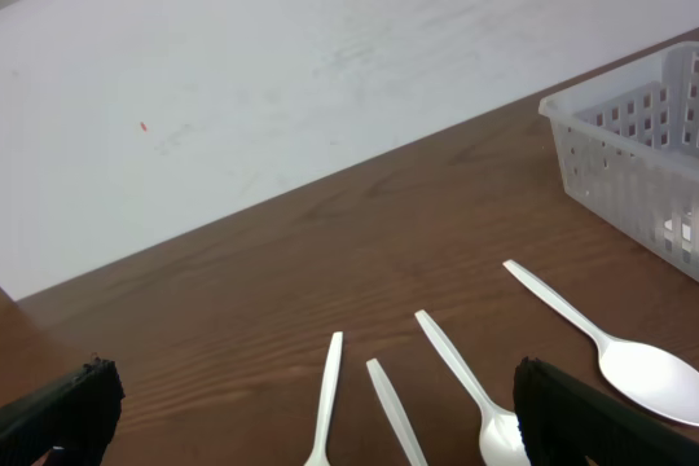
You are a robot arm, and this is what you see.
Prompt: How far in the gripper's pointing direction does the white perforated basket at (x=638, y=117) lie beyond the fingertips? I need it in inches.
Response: Looks like 11.4 in.

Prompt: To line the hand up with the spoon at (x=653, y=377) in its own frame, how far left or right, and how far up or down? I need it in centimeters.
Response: It's 18.0 cm right and 9.2 cm down in the gripper's frame.

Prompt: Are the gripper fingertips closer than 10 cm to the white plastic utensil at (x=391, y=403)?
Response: no

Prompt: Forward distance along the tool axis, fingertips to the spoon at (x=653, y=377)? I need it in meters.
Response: Still 0.093 m.

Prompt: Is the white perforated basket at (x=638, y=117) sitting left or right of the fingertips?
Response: Right, as far as I can tell.

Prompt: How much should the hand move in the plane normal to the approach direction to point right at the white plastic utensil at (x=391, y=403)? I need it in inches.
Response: Shift 2.1 in right and 5.8 in down.

